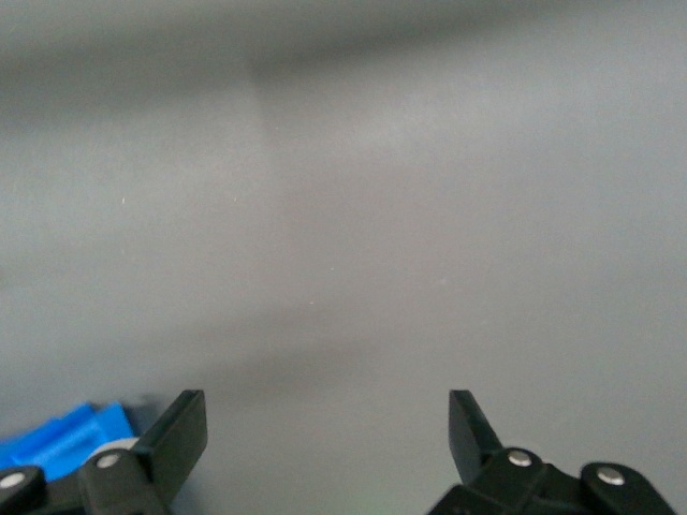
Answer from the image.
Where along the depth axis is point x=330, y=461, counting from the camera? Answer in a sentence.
Looking through the camera, point x=330, y=461 is about 64.5 cm away.
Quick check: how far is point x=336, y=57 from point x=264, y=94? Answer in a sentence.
Going straight from point x=336, y=57 to point x=264, y=94 covers 10.3 cm.
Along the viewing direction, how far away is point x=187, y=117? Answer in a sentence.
The distance from the camera to point x=187, y=117 is 53.9 cm.
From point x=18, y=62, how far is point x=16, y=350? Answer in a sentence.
The distance from point x=18, y=62 to point x=16, y=350 is 40.1 cm.
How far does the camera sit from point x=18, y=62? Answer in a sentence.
Point x=18, y=62 is at a depth of 52.5 cm.
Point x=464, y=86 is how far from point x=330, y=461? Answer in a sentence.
Point x=330, y=461 and point x=464, y=86 are 57.8 cm apart.
